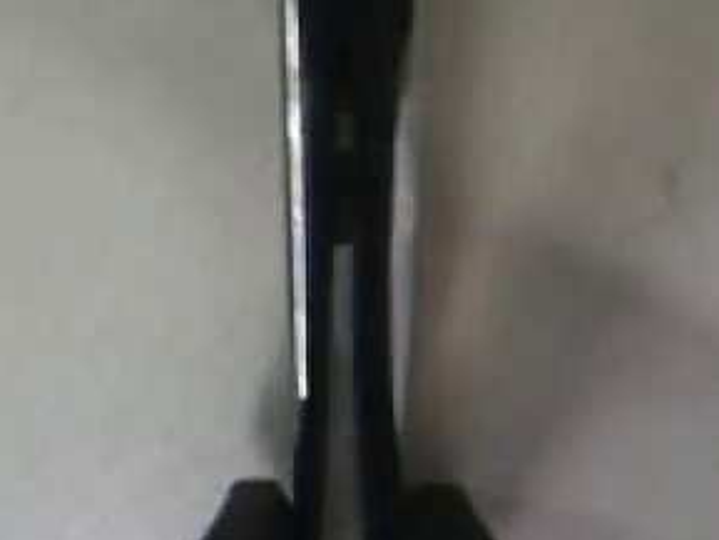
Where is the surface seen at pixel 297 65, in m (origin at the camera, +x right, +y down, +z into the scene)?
(-0.005, -0.016, 0.093)

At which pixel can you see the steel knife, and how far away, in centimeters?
(342, 93), 9.3 centimeters

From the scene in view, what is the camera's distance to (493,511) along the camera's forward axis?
0.394 ft

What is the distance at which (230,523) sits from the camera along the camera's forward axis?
0.10 m

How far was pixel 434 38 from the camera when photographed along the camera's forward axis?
9.0cm

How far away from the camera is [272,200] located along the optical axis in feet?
0.33

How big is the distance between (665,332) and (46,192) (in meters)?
0.05

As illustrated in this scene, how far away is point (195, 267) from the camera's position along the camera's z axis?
0.11 meters

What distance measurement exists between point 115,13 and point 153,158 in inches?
0.50

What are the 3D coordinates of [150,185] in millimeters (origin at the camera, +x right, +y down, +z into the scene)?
(-18, -7, 103)

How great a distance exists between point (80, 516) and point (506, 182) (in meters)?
0.06

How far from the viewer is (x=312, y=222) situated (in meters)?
0.10

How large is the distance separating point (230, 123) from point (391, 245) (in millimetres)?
16

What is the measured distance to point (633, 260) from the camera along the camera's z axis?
0.334ft

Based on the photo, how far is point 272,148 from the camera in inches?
3.89

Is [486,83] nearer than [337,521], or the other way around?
[486,83]

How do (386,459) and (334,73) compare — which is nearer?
(334,73)

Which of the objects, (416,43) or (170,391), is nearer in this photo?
(416,43)
